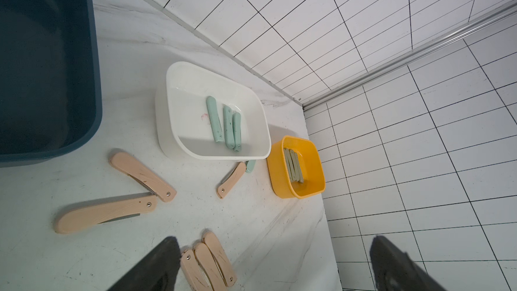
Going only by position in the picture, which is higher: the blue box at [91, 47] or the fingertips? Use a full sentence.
The blue box at [91, 47] is higher in the picture.
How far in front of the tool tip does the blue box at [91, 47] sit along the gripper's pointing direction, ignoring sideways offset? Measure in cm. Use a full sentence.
Measured along the approach axis, the fingertips are short of the blue box at [91, 47] by 18.3 cm.
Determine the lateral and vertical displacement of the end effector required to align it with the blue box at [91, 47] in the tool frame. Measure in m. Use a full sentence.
To line the gripper up with the blue box at [91, 47] in its own frame, it should move 0.207 m left and 0.067 m up.
